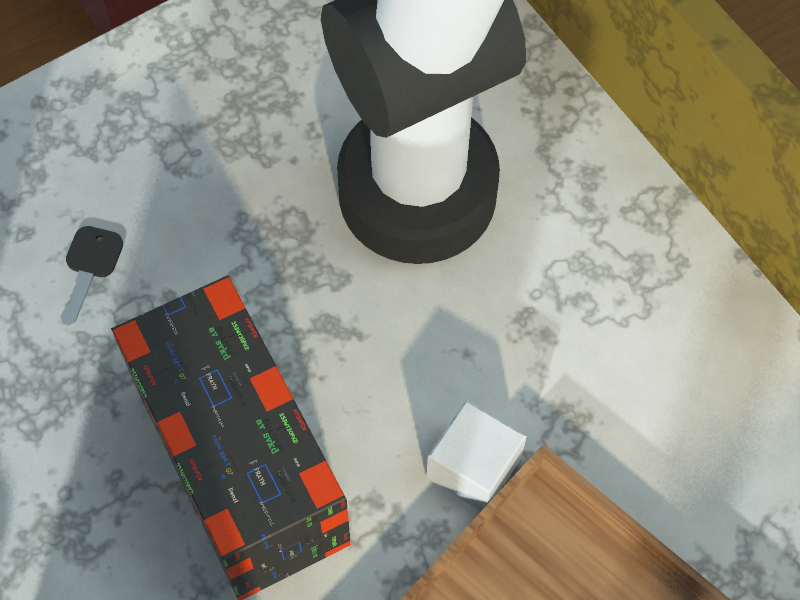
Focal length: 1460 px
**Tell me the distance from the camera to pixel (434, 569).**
Approximately 69.5 cm.

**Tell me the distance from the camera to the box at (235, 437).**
Approximately 66.5 cm.

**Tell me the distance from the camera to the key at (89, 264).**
Approximately 78.4 cm.

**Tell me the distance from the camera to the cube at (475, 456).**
Approximately 70.5 cm.

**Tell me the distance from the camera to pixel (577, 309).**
Approximately 77.8 cm.

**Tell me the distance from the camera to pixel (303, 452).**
Approximately 66.2 cm.

